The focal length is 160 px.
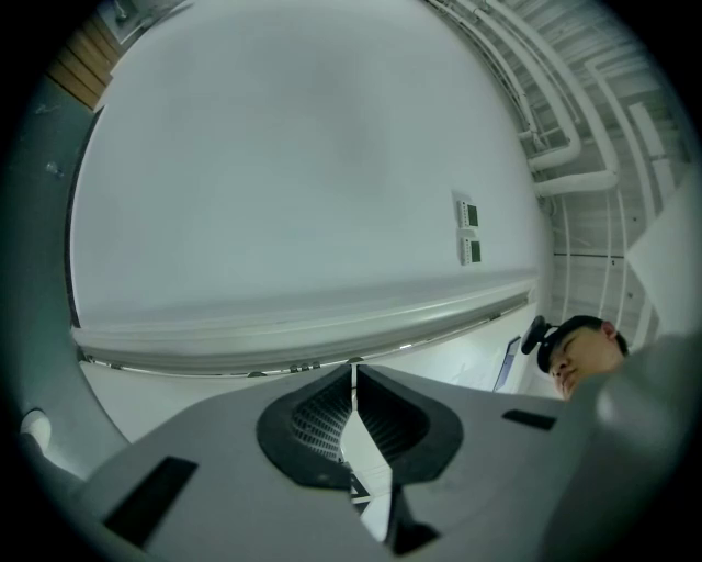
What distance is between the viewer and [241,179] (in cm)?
26.1

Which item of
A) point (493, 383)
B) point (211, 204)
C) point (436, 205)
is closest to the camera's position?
point (211, 204)

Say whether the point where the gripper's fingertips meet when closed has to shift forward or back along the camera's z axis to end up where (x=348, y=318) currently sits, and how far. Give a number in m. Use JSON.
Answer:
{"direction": "forward", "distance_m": 0.220}

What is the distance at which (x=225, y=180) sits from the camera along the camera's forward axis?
0.252 meters

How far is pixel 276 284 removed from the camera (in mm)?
302

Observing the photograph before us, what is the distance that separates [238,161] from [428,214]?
447mm

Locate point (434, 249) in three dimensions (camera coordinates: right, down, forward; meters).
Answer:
(0.193, -0.074, 0.388)

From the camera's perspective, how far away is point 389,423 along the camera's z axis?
0.223 ft

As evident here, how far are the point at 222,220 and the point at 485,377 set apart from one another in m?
0.926

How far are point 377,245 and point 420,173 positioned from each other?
0.228 metres

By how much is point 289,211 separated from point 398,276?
269 mm

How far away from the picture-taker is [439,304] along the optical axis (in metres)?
0.391

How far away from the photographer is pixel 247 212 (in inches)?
10.77

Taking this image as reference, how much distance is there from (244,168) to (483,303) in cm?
71.5

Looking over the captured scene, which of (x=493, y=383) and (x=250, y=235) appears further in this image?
(x=493, y=383)

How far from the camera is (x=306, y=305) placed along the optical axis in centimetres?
31.8

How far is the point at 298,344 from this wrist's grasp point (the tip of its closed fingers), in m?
0.249

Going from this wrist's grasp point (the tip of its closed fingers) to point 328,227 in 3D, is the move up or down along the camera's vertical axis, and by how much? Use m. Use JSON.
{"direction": "up", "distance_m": 0.157}

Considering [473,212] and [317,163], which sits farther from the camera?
[473,212]

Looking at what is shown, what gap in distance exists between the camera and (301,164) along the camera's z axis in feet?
0.951

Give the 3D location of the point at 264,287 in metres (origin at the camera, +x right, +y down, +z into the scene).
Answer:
(-0.181, 0.015, 0.296)

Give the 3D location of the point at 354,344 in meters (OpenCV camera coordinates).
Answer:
(-0.006, 0.140, 0.341)

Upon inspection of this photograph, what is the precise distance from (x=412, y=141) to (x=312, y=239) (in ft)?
1.234

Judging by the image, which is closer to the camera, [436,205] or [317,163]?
[317,163]

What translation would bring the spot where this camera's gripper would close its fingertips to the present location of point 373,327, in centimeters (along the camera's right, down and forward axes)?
(2.6, 5.2, 23.8)

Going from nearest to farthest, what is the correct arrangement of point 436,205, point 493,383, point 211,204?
point 211,204, point 436,205, point 493,383

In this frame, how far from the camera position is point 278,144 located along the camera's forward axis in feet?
0.887
